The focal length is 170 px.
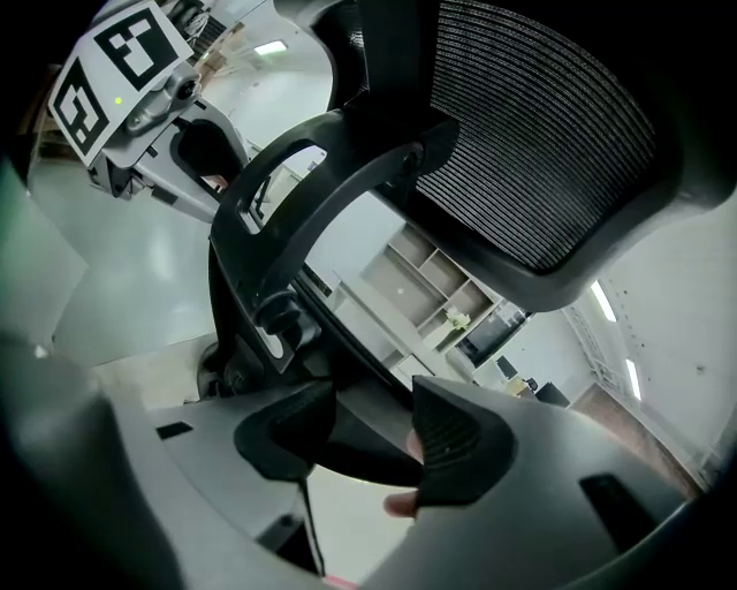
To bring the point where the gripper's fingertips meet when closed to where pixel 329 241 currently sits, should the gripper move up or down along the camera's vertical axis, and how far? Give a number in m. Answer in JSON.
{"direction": "up", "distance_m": 0.534}

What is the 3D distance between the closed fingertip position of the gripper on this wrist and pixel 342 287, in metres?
1.00

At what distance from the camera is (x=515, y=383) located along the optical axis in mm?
2413

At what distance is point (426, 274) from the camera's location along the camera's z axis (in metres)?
1.27

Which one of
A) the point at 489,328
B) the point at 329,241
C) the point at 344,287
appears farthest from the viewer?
the point at 489,328

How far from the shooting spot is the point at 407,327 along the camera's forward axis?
1.22 m

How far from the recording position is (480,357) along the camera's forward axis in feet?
12.60

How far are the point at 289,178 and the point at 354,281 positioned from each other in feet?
3.16

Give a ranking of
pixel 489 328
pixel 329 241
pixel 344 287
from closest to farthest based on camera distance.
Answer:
pixel 344 287 → pixel 329 241 → pixel 489 328

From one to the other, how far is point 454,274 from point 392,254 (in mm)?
504

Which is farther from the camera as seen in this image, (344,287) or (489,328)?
(489,328)

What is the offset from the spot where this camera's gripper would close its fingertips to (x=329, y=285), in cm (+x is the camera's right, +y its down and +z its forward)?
(-38.4, -12.9, 148.6)

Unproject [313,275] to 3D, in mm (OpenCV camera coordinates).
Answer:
(-576, -173, 1672)

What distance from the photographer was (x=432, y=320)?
124.4 cm

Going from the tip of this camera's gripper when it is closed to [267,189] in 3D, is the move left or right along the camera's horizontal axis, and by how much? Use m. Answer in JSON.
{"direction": "left", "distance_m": 0.804}

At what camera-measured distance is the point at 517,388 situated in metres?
2.27

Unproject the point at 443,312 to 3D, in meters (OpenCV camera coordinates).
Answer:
(0.523, 0.142, 1.206)

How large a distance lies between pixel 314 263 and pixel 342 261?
1.029 feet

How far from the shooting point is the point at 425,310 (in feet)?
4.33

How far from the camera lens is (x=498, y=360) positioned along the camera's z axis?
3.46m

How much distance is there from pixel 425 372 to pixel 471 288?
0.69 metres

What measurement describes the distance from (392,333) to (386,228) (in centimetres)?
83.8

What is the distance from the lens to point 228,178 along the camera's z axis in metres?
0.13

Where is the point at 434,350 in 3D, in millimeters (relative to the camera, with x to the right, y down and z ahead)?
(471, 432, 1231)

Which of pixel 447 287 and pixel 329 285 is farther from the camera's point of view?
pixel 329 285

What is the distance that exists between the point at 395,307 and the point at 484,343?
3.68 m
